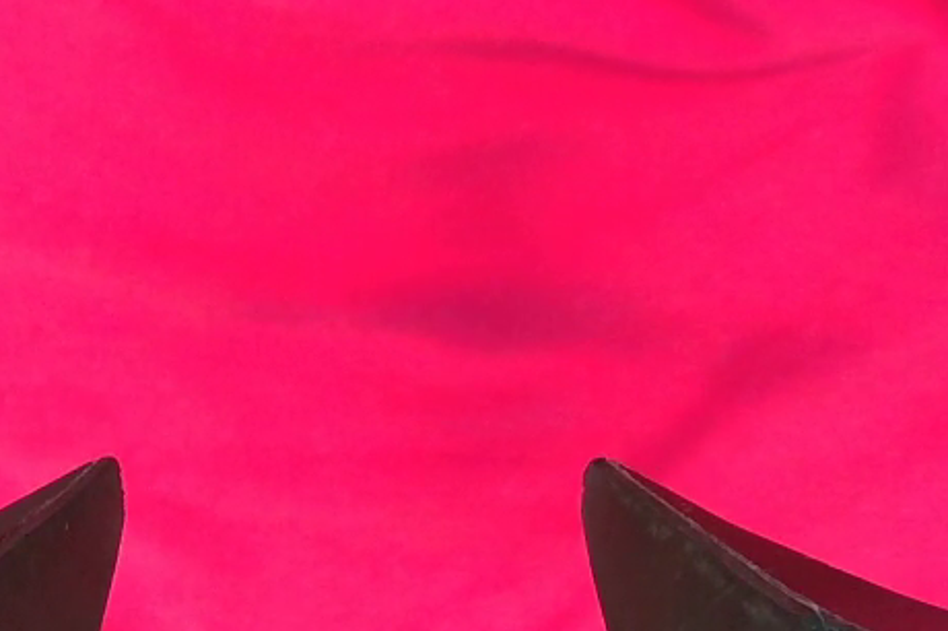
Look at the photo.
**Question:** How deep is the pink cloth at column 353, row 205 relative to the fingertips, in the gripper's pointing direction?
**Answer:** 8.6 centimeters more.

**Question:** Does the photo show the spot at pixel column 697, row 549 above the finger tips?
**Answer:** No.

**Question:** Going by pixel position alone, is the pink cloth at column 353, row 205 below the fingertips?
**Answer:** No.

